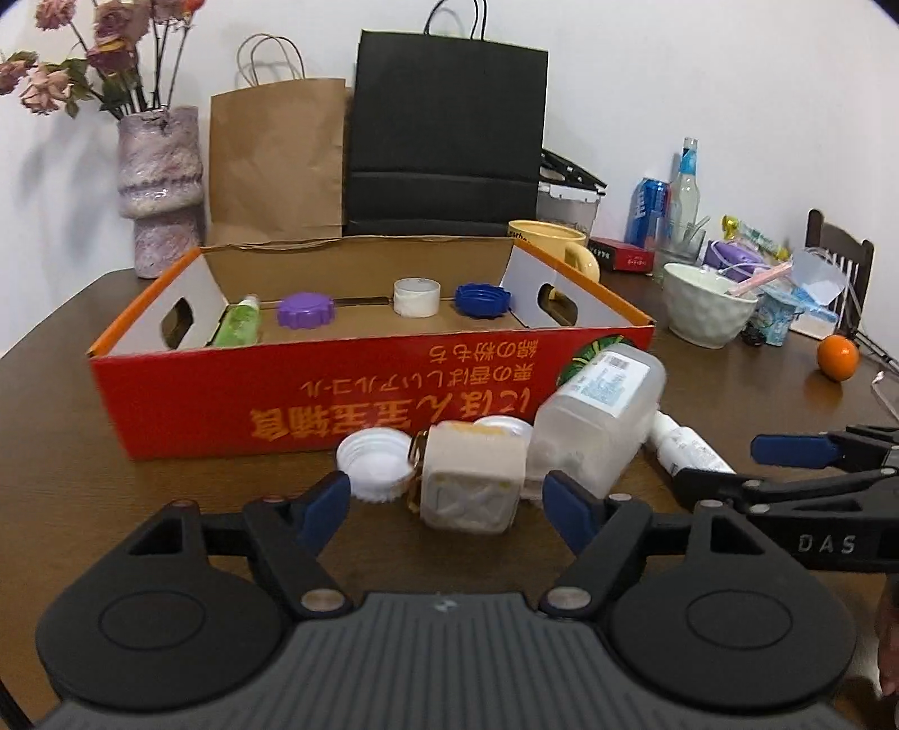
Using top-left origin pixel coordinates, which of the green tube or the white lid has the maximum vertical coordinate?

the white lid

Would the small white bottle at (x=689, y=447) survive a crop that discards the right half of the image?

no

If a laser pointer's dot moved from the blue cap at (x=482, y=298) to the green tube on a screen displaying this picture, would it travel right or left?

left

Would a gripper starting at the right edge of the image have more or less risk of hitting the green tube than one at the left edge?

less

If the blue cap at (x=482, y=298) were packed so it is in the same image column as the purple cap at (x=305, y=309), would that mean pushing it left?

yes

